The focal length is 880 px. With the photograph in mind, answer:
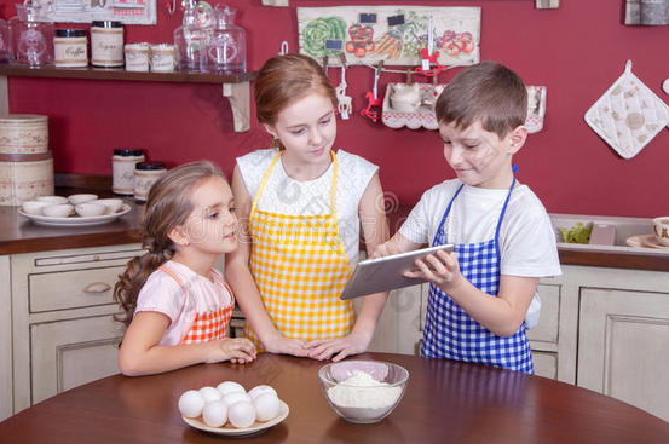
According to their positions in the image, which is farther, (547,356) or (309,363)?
(547,356)

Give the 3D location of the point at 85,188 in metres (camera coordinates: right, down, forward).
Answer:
(-0.92, -0.12, 3.23)

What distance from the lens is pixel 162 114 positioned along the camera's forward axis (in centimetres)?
313

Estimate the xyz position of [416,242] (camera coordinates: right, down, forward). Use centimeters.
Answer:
(18, 4, 192)

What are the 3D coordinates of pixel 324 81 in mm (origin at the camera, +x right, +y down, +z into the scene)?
(-20, -294, 1842)

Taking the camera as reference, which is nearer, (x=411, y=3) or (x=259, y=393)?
(x=259, y=393)

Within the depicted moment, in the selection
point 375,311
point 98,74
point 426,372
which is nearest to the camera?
point 426,372

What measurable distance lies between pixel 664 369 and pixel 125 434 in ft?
5.24

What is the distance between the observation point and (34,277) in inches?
96.1

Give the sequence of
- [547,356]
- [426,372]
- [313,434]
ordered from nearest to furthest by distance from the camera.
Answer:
[313,434] < [426,372] < [547,356]

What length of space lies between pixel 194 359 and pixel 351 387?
398 millimetres

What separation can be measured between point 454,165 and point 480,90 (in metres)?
0.15

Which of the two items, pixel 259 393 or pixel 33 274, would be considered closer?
pixel 259 393

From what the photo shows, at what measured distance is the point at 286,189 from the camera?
1983mm

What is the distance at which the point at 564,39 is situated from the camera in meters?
2.71

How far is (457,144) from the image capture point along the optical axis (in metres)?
1.65

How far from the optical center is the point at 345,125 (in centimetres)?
294

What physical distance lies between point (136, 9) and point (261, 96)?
4.63ft

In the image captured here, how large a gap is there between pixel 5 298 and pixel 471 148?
1430 millimetres

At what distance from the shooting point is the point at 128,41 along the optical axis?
310 cm

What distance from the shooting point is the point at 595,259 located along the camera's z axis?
91.4 inches

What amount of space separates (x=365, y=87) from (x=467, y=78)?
1266 millimetres

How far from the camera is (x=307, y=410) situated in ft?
4.55
